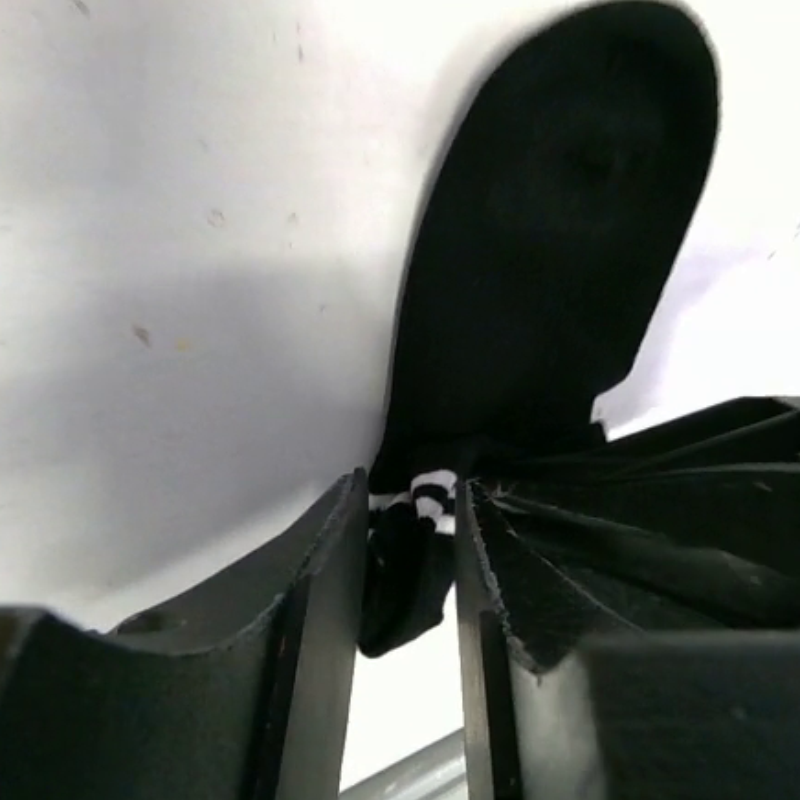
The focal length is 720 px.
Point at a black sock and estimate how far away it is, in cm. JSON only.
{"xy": [553, 239], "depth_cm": 17.2}
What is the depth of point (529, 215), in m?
0.165
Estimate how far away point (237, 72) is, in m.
0.117
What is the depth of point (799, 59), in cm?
20.6
